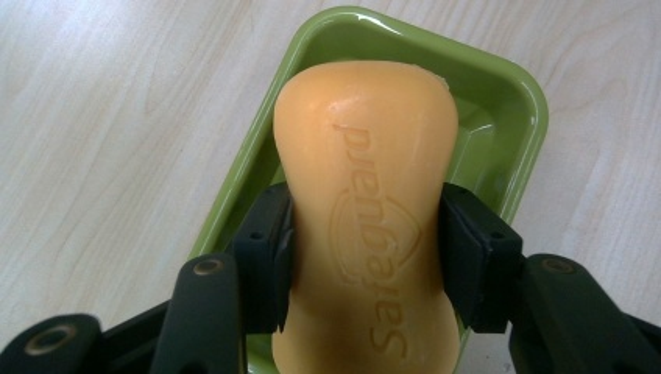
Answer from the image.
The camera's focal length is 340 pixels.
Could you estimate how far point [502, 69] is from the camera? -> It's 11.5 centimeters away.
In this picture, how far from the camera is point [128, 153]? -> Maybe 15.5 centimeters.
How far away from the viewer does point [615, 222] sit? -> It's roughly 13.9 centimeters from the lens.
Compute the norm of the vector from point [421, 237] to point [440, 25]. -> They're about 11.6 centimeters apart.
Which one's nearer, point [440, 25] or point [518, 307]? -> Point [518, 307].
